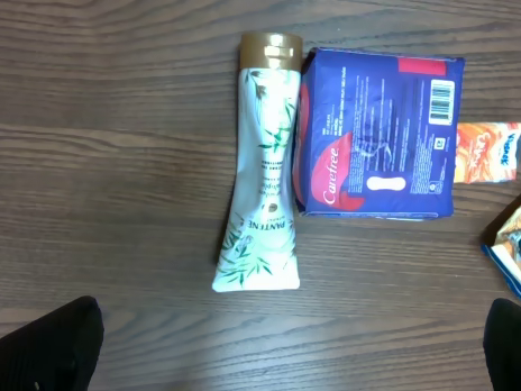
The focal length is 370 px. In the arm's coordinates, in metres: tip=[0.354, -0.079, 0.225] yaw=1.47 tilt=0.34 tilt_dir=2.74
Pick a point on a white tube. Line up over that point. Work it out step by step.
White tube: at (261, 179)
Where the gripper would land: (261, 202)
Error right in the picture ≈ 0.000 m
Error up in the picture ≈ 0.017 m
Picture right, in the arm's axes = (cos(yaw), sin(yaw)) = (cos(1.47), sin(1.47)) = (0.101, 0.995)
Picture up, in the arm's axes = (-sin(yaw), cos(yaw)) = (-0.995, 0.101)
Move = error right × picture right + error up × picture up = 0.000 × (0.101, 0.995) + 0.017 × (-0.995, 0.101) = (-0.017, 0.002) m
New position = tip + move = (0.354, -0.079) + (-0.017, 0.002) = (0.337, -0.077) m
Distance to move = √((-0.017)² + 0.002²) = 0.017 m
Lined up to begin with (within 0.02 m)? 0.017 < 0.02, so yes
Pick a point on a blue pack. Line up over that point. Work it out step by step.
Blue pack: at (378, 133)
Where the gripper would land: (261, 202)
Error right in the picture ≈ 0.086 m
Error up in the picture ≈ 0.053 m
Picture right, in the arm's axes = (cos(yaw), sin(yaw)) = (cos(1.47), sin(1.47)) = (0.101, 0.995)
Picture up, in the arm's axes = (-sin(yaw), cos(yaw)) = (-0.995, 0.101)
Move = error right × picture right + error up × picture up = 0.086 × (0.101, 0.995) + 0.053 × (-0.995, 0.101) = (-0.044, 0.091) m
New position = tip + move = (0.354, -0.079) + (-0.044, 0.091) = (0.310, 0.012) m
Distance to move = √((-0.044)² + 0.091²) = 0.101 m
Lined up to begin with (within 0.02 m)? 0.101 ≥ 0.02, so no
